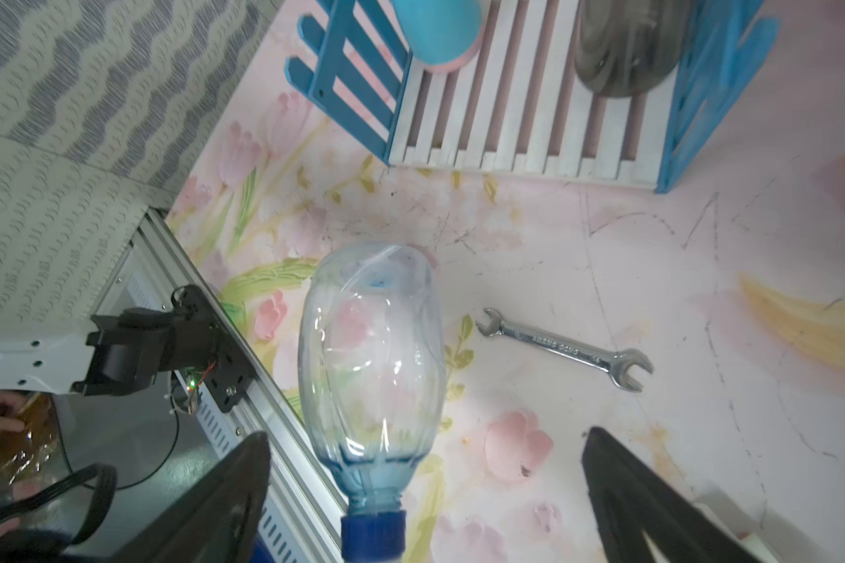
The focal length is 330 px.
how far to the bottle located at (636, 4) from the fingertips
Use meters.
0.284 m.
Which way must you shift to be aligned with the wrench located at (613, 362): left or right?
Right.
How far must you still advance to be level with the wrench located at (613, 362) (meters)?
0.161 m.
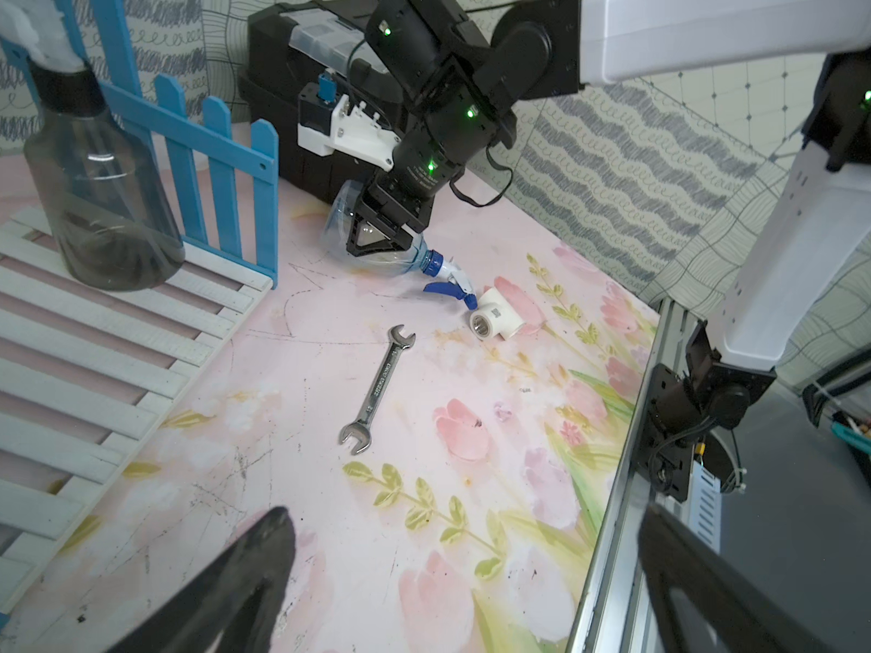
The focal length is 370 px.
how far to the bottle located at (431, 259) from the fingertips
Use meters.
0.381 m.
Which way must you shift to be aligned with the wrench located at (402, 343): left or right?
Left.
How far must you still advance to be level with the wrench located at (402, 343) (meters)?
0.298 m.
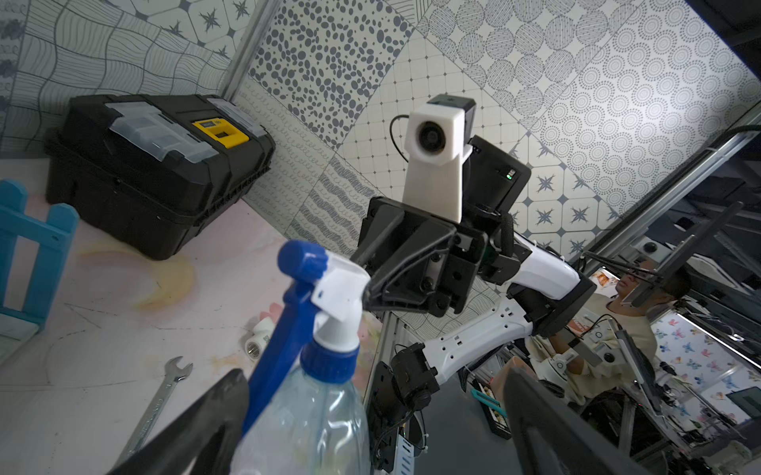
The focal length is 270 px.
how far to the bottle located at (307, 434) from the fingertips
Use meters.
0.059 m.
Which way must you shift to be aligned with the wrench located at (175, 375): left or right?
Left.
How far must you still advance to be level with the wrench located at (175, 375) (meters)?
0.177 m.
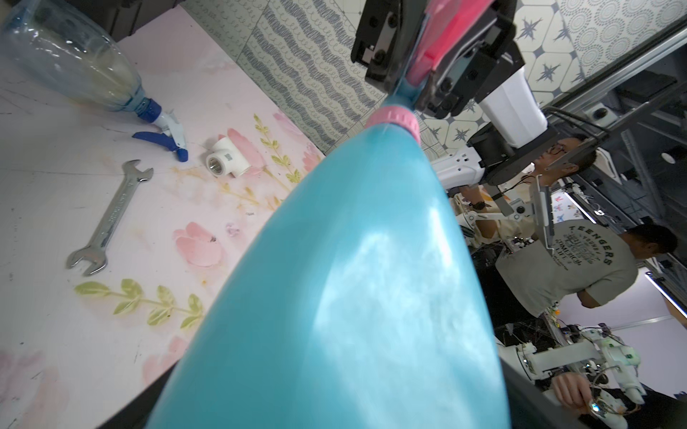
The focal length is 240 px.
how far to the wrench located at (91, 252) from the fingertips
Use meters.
0.299 m.
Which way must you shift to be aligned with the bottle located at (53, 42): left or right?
Left.
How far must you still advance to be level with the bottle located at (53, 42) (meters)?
0.244 m.
